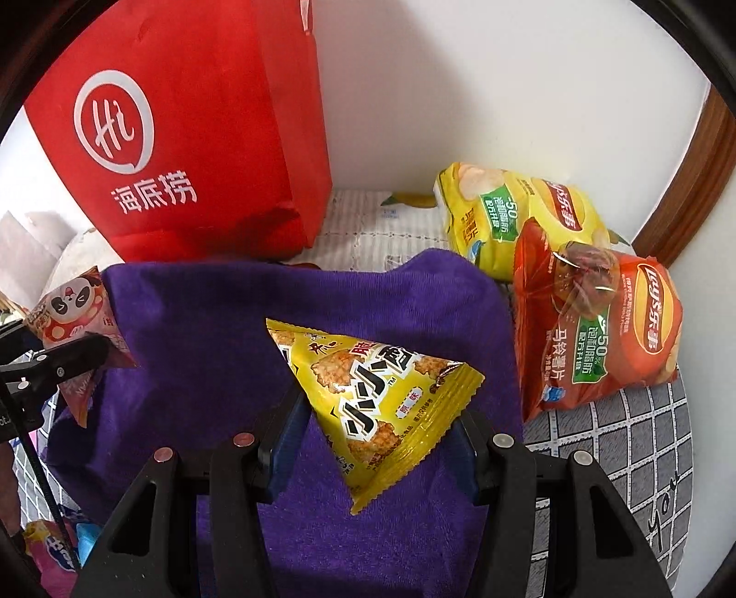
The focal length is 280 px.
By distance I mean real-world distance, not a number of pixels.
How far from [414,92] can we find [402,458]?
0.262 m

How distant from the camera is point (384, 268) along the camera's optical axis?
0.218 metres

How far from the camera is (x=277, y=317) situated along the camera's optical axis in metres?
0.178

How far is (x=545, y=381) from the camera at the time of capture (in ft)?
0.440

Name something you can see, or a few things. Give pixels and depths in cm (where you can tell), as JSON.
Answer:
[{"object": "purple towel", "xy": [230, 322], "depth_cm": 17.9}, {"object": "orange chip bag", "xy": [598, 322], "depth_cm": 13.0}, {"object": "yellow triangular snack packet", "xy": [373, 400], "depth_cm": 9.0}, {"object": "grey checked cover", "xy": [621, 437]}, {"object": "yellow chip bag", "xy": [511, 212], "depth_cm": 17.5}]

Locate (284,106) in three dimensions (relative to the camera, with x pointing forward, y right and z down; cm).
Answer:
(11.8, -4.9, -11.2)

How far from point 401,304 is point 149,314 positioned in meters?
0.203

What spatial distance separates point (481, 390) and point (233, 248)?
194 millimetres

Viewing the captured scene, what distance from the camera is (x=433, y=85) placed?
0.181 metres

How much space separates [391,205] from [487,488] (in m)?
0.247

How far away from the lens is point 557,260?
0.455ft

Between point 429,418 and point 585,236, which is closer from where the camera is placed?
point 429,418

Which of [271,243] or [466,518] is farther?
[271,243]

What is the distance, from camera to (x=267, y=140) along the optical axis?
0.122 meters

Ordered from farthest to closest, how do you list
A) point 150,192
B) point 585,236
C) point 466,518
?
point 585,236 → point 150,192 → point 466,518

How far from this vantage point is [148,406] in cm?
15.0

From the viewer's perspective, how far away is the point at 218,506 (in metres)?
0.047

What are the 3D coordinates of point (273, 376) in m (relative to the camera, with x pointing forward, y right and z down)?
(0.166, -0.062, 0.040)
